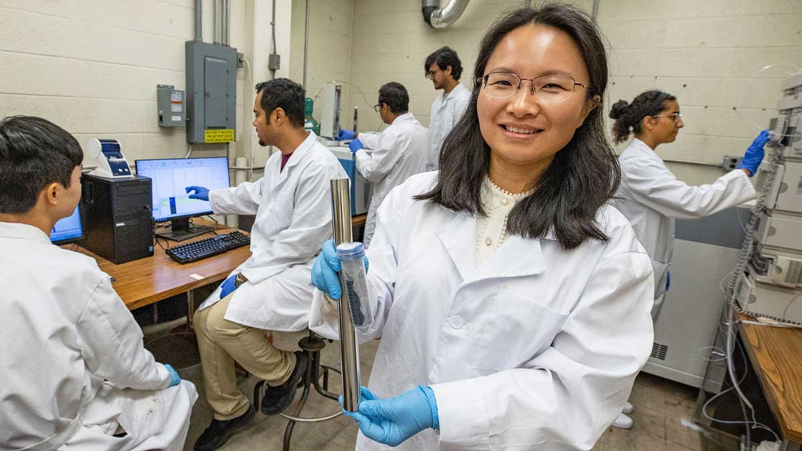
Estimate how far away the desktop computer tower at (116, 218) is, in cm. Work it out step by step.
Opposite edges: (117, 177), (117, 264)
Actual span ≈ 34.2 cm
Apparent span = 264 − 177 = 87 px
Focal length ≈ 430 px
Distance = focal length × actual span ÷ apparent span = 430 × 34.2 ÷ 87 = 169.0 cm
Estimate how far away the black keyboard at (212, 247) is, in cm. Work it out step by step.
Opposite edges: (170, 257), (249, 236)
Actual span ≈ 37.4 cm
Apparent span = √((249 − 170)² + (257 − 236)²) = 82 px
Distance = focal length × actual span ÷ apparent span = 430 × 37.4 ÷ 82 = 196.1 cm
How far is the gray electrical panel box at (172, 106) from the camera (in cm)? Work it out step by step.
Opposite edges: (170, 85), (171, 127)
Actual span ≈ 22.9 cm
Apparent span = √((171 − 170)² + (127 − 85)²) = 42 px
Distance = focal length × actual span ÷ apparent span = 430 × 22.9 ÷ 42 = 234.5 cm
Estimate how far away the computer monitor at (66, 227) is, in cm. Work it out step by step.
Opposite edges: (76, 207), (76, 241)
Actual span ≈ 13.5 cm
Apparent span = 241 − 207 = 34 px
Distance = focal length × actual span ÷ apparent span = 430 × 13.5 ÷ 34 = 170.7 cm
